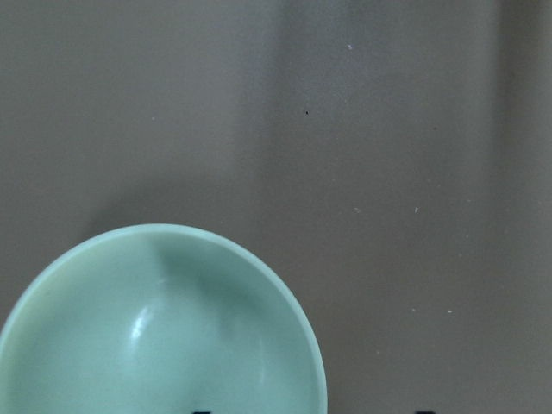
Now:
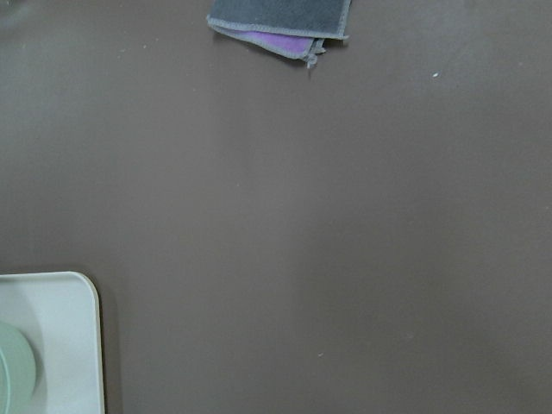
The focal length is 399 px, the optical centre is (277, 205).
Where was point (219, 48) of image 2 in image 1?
out of view
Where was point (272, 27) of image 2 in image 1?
out of view
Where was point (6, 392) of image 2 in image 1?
out of view
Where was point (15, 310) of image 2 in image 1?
out of view
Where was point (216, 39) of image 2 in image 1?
out of view
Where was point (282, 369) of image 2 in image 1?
out of view
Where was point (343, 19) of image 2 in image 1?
out of view
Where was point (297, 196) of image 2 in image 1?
out of view
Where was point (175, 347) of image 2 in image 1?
out of view
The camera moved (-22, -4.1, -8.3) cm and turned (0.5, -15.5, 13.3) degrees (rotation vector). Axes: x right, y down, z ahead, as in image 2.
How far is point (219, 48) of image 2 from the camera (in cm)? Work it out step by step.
Match in image 1: out of view, so can't triangulate
Depth by eye ≈ 39.6 cm
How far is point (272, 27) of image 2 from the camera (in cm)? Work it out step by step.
Match in image 1: out of view, so can't triangulate
Depth by eye ≈ 36.5 cm
